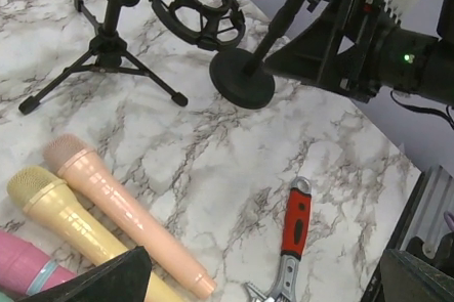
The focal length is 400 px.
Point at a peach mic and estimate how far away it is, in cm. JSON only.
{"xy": [71, 159], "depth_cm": 40.7}
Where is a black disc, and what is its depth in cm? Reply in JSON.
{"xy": [248, 92], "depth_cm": 62.0}
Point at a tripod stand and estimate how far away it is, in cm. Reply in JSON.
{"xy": [108, 46], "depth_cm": 46.4}
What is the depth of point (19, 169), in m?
0.42
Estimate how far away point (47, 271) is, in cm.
36.3
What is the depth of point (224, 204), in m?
0.54
